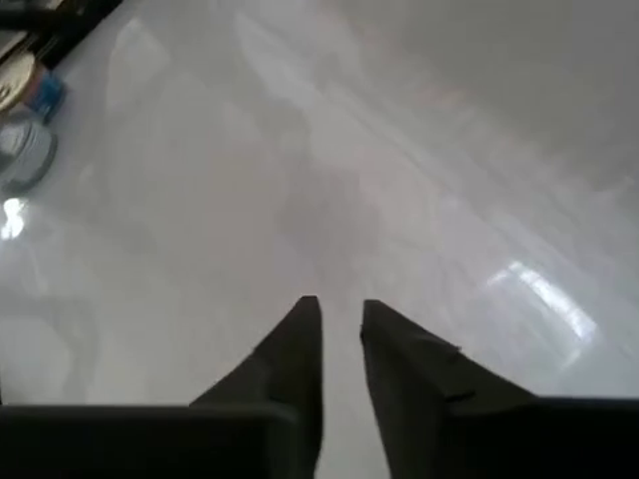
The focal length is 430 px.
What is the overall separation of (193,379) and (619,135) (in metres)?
0.296

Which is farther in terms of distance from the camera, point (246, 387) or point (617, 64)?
point (617, 64)

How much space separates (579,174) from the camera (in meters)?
0.240

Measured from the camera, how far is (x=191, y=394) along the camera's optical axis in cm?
27.9

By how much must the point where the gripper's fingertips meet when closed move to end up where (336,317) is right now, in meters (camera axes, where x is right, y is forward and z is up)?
(0.004, 0.152, -0.029)

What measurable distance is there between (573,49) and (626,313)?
16.6 centimetres

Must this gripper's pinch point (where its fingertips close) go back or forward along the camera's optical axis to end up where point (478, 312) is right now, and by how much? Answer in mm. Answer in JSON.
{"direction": "forward", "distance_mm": 123}

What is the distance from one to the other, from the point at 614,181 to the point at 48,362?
0.419 m

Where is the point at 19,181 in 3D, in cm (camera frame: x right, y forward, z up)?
(-32.3, 44.0, 6.2)

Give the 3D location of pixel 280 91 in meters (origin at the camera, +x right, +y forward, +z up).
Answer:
(-0.034, 0.359, 0.126)

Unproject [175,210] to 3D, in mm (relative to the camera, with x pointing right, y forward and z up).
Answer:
(-121, 352, 24)

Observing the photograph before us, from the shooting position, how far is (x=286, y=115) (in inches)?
13.57

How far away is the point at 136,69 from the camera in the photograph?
18.14 inches

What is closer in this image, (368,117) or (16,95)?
(368,117)

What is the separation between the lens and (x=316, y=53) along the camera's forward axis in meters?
0.359

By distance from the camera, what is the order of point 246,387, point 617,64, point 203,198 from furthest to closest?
point 203,198 > point 617,64 > point 246,387

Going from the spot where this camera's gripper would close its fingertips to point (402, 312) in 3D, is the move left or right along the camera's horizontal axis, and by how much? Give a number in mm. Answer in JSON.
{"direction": "right", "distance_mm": 42}

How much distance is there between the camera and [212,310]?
0.980 feet

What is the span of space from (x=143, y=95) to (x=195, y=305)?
257mm

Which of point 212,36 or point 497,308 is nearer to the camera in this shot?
point 497,308

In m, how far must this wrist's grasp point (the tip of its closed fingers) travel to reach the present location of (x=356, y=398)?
0.148

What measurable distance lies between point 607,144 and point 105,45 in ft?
1.755

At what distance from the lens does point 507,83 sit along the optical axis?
279 mm

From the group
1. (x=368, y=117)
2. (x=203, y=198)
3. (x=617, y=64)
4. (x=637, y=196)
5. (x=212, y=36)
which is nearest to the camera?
(x=637, y=196)

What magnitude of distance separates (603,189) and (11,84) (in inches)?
23.00

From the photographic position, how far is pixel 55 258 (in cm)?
39.0

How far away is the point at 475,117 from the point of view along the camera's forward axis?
0.912ft
